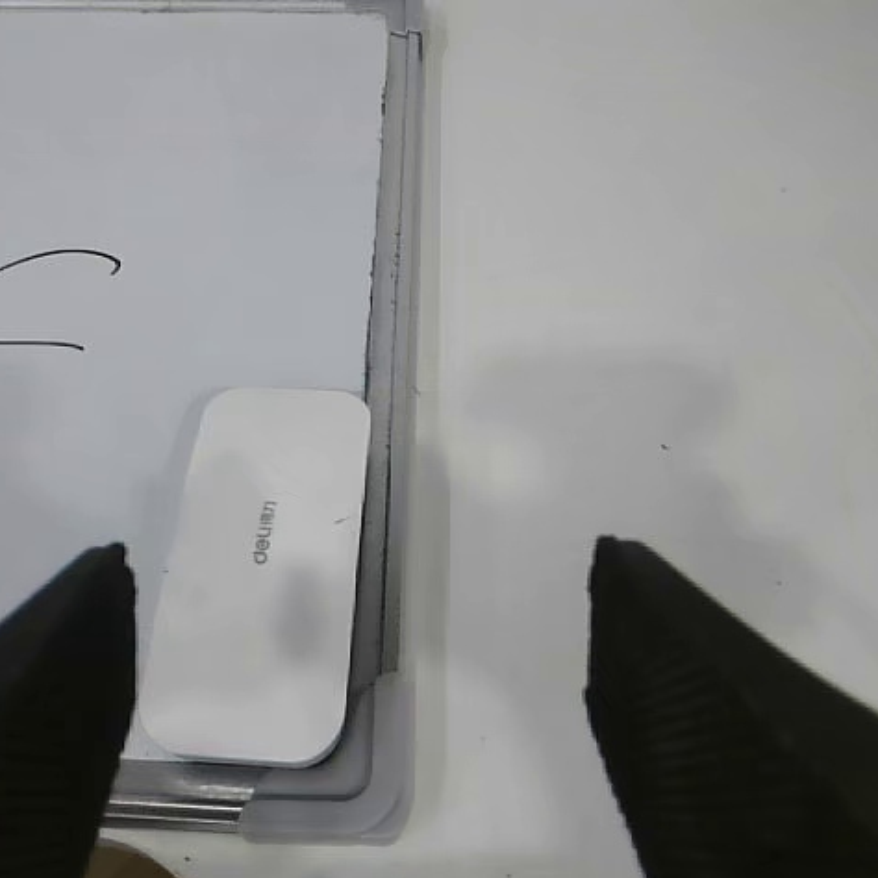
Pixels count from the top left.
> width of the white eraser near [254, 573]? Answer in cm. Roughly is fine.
Somewhere near 6 cm.
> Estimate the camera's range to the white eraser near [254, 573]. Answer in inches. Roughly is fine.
Somewhere near 11 in.
